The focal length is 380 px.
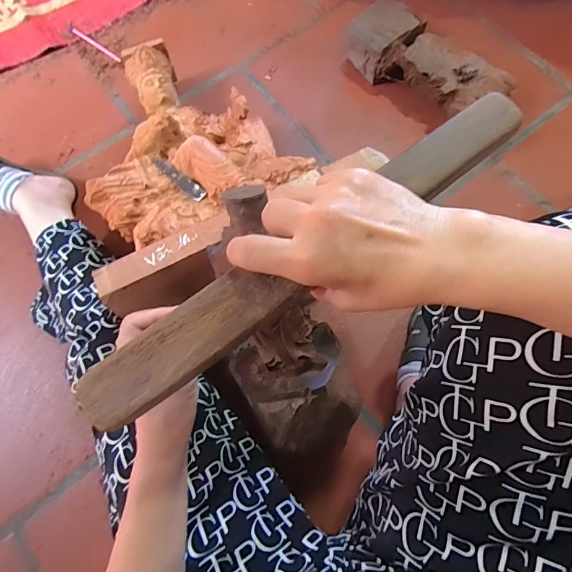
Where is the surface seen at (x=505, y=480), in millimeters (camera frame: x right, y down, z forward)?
(156, 137, 277)

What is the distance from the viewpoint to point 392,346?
0.66 metres

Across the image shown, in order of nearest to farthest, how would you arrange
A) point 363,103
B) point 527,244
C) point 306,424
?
point 527,244 < point 306,424 < point 363,103

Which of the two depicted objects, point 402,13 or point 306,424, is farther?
point 402,13

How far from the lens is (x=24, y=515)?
0.62m

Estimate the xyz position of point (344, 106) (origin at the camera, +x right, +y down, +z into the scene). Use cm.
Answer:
(12.7, -39.0, 80.5)

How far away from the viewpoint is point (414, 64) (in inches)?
27.58

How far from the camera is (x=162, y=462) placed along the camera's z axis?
1.070 feet

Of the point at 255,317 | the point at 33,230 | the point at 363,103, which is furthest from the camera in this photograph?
the point at 363,103

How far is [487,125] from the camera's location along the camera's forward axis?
235 mm

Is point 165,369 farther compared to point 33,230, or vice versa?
point 33,230

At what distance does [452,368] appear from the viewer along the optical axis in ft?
0.97

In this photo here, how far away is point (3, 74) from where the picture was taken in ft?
2.79

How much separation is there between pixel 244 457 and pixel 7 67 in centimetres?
98.0

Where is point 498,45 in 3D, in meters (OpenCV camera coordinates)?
(0.446, -0.506, 0.765)

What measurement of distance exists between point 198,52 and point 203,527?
0.91 metres

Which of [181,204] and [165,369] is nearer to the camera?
[165,369]

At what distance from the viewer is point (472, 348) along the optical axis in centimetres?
28.0

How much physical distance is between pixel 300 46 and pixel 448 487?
89.3 cm

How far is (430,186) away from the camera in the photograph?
0.24 m

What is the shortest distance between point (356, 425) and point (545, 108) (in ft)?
2.40

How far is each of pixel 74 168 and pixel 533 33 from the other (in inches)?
41.58
